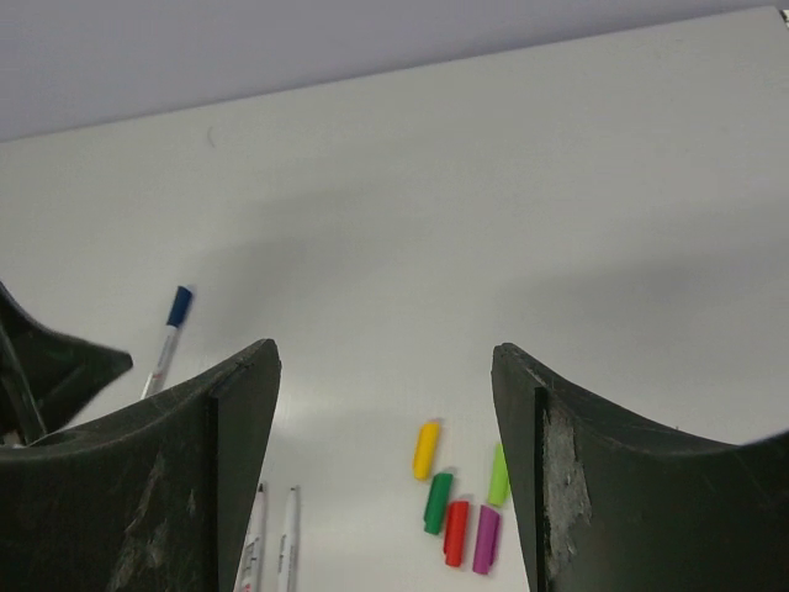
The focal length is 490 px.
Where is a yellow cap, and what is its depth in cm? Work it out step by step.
Pixel: (428, 434)
Endpoints: (419, 479), (431, 422)
Size in pixels = √((431 − 419)² + (479 − 422)²) = 58 px
Physical size ≈ 4.1 cm
Distance = focal length × physical size ÷ size in pixels = 490 × 4.1 ÷ 58 = 34.6 cm
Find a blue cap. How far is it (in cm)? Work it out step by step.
Pixel: (181, 301)
Endpoints: (174, 325), (186, 289)
Size in pixels = √((186 − 174)² + (325 − 289)²) = 38 px
Physical size ≈ 3.6 cm
Distance = focal length × physical size ÷ size in pixels = 490 × 3.6 ÷ 38 = 46.4 cm
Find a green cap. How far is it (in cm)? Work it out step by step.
Pixel: (441, 481)
Endpoints: (430, 533), (443, 473)
Size in pixels = √((443 − 430)² + (533 − 473)²) = 61 px
Physical size ≈ 4.1 cm
Distance = focal length × physical size ÷ size in pixels = 490 × 4.1 ÷ 61 = 32.9 cm
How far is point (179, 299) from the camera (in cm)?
46.5
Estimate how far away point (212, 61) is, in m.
0.555
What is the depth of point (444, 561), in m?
0.329
